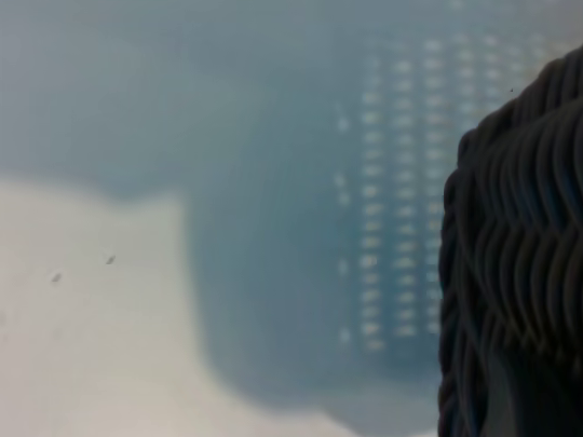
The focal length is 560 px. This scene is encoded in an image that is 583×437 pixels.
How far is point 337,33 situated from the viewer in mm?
148

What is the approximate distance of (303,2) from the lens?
14.4cm

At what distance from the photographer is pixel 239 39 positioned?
0.456ft

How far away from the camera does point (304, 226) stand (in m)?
0.149

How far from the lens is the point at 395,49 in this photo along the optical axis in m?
0.154

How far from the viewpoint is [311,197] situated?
14.9 cm
